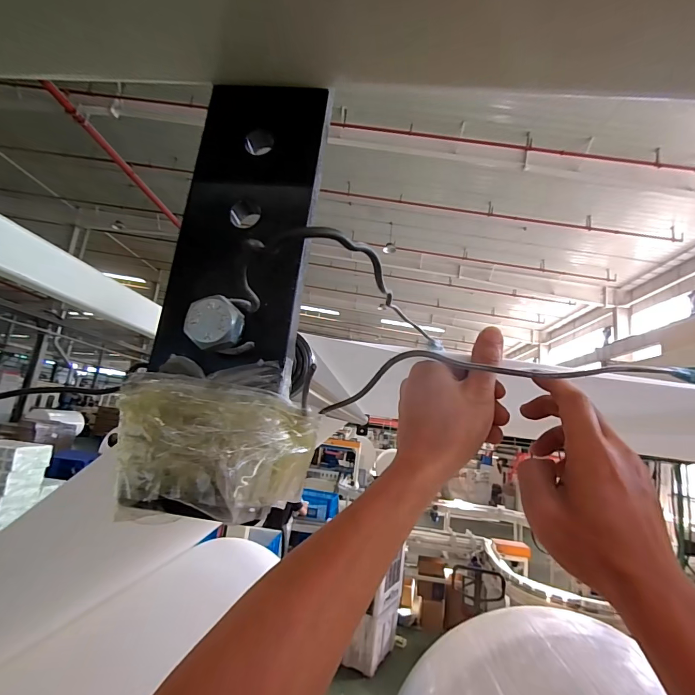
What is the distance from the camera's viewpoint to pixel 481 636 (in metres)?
1.892

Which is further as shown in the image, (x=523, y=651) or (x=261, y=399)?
(x=523, y=651)

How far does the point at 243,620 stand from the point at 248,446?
0.348ft

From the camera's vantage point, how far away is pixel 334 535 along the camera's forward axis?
0.749 feet

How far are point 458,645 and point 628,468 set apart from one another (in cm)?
220.2

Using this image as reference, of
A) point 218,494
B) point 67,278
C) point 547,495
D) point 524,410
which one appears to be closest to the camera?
point 218,494

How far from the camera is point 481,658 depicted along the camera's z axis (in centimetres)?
172.2

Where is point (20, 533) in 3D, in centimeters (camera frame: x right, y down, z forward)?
(-87.0, 49.5, 102.4)

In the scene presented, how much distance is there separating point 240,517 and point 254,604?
77mm

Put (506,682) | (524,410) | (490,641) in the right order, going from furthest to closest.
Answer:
(490,641) → (506,682) → (524,410)

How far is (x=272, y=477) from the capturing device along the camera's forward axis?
0.177 metres

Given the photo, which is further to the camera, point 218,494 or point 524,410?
point 524,410

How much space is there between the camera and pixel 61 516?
46.04 inches

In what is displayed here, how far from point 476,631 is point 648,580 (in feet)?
7.384

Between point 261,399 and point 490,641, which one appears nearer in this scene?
point 261,399

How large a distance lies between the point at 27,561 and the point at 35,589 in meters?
0.110

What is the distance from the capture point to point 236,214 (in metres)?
0.213

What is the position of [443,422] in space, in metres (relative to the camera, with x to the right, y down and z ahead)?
(0.067, 0.052, 0.267)

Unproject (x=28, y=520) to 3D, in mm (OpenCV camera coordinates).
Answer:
(-871, 472, 1049)

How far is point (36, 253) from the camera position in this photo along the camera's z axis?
0.921 m

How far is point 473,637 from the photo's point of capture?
190.5 cm

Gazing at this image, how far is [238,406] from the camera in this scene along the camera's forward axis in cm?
17.7

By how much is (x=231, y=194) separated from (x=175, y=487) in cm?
15.4
